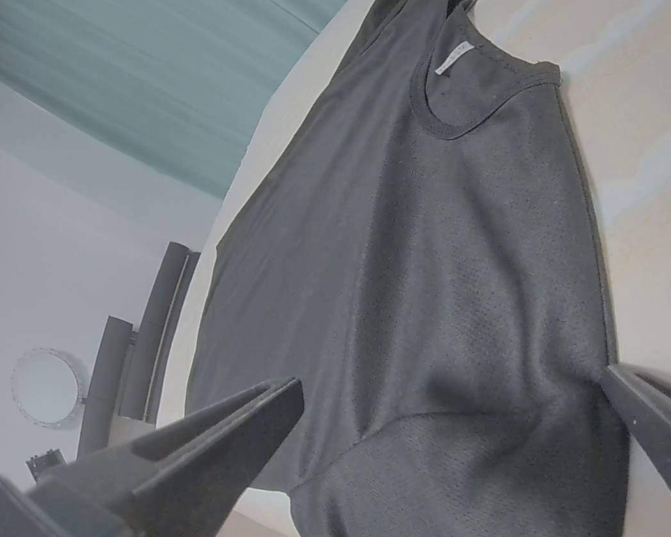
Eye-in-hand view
- does point (182, 334) exceed 0.4 m in distance from the camera
Write 1 for yes and 0 for no.
- 1
- does point (621, 371) exceed 0.2 m in distance from the camera
Write 1 for yes and 0 for no.
- 0
- does point (228, 58) exceed 0.79 m in distance from the camera
Write 1 for yes and 0 for no.
- 1
- does point (277, 204) exceed 0.7 m in distance from the camera
Write 1 for yes and 0 for no.
- 0
- does point (571, 313) exceed 0.03 m in distance from the camera
Write 1 for yes and 0 for no.
- 1
- does point (422, 86) exceed 0.48 m in distance from the camera
Write 1 for yes and 0 for no.
- 0
